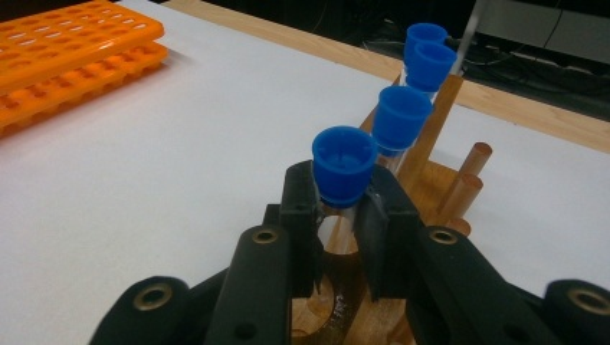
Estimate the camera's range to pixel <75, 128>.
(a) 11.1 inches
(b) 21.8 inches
(a) 11.1 inches

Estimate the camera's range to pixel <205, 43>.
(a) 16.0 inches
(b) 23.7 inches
(a) 16.0 inches

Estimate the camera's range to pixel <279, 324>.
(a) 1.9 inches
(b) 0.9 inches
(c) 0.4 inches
(a) 1.9 inches

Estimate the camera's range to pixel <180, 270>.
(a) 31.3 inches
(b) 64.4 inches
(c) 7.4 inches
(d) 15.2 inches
(c) 7.4 inches

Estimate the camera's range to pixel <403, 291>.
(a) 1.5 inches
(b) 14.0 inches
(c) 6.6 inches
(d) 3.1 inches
(d) 3.1 inches

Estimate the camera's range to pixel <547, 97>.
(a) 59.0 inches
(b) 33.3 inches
(a) 59.0 inches

